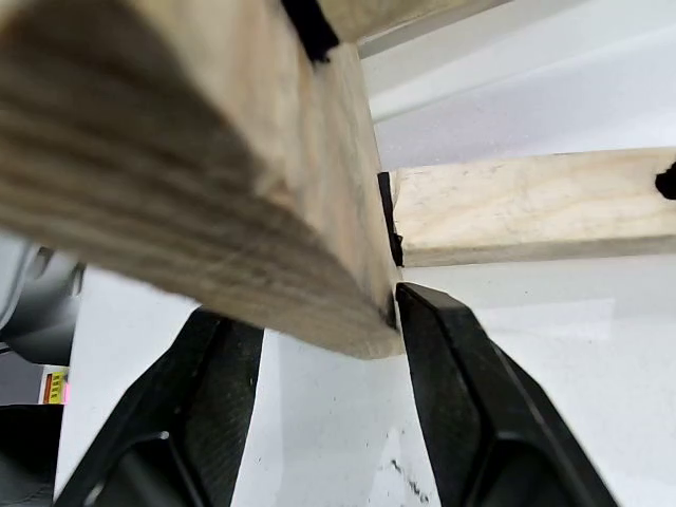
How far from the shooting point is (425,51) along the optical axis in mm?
191

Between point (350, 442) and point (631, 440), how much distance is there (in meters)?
0.093

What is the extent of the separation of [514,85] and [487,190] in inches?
3.92

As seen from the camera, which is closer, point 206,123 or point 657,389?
point 206,123

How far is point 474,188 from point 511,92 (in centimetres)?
9.6

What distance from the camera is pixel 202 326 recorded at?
0.226 ft

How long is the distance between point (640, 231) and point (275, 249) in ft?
0.378

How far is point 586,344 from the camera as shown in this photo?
0.112 m

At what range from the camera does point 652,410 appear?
10.3cm

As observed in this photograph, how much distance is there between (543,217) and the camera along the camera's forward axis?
0.343 feet

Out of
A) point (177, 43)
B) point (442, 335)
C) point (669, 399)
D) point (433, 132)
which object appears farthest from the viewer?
point (433, 132)

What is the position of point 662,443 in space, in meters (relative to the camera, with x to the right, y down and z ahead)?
(0.104, 0.054, 0.099)

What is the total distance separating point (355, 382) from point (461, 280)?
5.9 cm

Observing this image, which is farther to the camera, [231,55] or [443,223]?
[443,223]

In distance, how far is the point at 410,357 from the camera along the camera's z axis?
0.085 metres

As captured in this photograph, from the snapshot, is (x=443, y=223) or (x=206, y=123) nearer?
(x=206, y=123)

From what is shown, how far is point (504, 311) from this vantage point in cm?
12.3

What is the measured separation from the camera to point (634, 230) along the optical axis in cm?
9.9

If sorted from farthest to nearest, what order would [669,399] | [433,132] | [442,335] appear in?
[433,132] > [669,399] > [442,335]

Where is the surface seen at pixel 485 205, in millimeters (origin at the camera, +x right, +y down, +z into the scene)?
(51, -23, 109)

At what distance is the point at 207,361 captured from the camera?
0.062 metres

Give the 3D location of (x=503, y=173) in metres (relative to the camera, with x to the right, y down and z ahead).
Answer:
(0.058, -0.034, 0.110)

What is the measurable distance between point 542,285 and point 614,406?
0.045 metres
